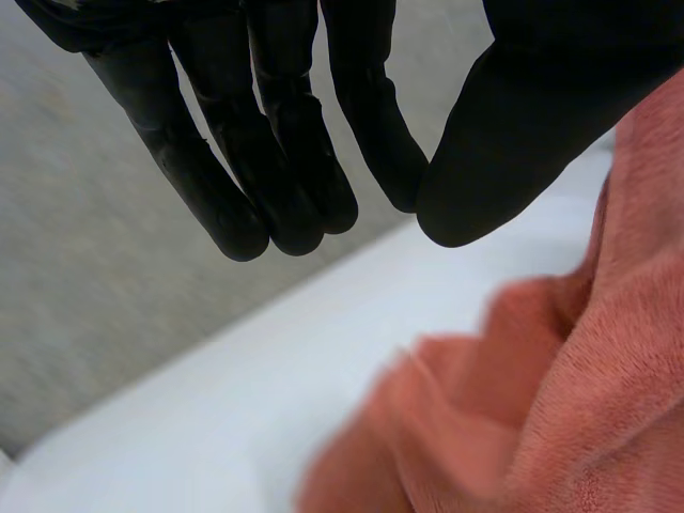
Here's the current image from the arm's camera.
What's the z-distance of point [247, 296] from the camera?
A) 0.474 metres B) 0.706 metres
B)
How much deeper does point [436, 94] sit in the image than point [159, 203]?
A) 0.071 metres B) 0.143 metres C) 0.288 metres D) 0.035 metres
B)
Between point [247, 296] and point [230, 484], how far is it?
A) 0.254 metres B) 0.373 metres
B)
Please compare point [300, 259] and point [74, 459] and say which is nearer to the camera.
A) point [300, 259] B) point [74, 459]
B)
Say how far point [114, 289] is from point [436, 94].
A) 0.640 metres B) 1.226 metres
A)
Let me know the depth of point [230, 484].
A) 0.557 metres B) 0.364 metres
B)
